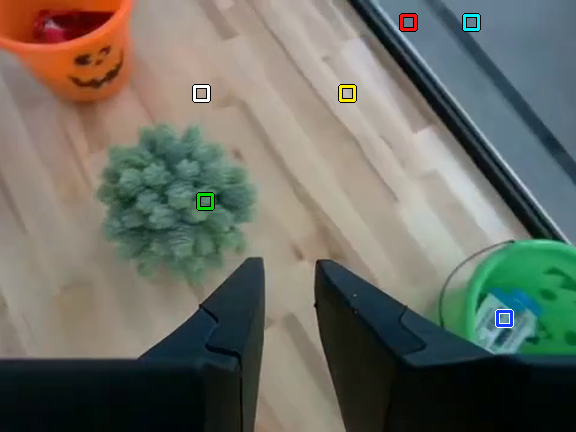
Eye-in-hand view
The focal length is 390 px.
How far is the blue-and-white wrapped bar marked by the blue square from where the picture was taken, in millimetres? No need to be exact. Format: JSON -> {"result_mm": 411}
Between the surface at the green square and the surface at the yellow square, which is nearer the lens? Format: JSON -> {"result": "surface at the green square"}
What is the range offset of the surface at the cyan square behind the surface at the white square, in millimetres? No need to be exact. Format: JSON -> {"result_mm": 1305}
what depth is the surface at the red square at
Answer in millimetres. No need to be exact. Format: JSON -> {"result_mm": 1751}
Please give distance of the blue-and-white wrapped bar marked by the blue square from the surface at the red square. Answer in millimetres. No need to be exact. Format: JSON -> {"result_mm": 1677}
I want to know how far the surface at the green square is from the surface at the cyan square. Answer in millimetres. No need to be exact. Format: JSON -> {"result_mm": 1939}
